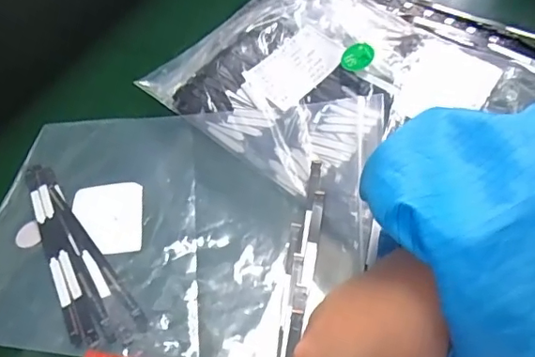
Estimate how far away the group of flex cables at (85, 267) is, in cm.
36.2
